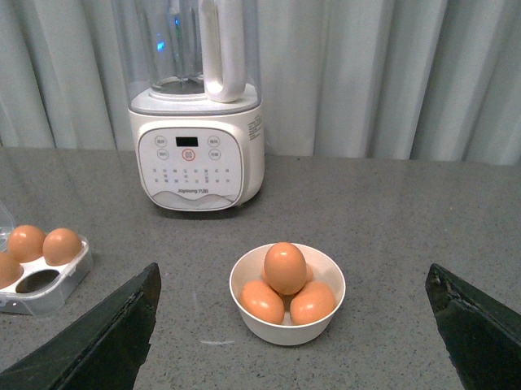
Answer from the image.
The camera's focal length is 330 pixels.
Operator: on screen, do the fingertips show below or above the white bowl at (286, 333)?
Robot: Above
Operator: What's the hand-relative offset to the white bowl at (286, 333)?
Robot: 0.016 meters to the right, 0.188 meters down and 0.121 meters forward
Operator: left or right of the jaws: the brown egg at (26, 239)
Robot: Left
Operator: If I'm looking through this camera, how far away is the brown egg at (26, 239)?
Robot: 0.384 meters
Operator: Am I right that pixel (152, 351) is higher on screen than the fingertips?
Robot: No
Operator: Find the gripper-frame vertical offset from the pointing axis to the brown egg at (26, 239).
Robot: 0.164 meters down
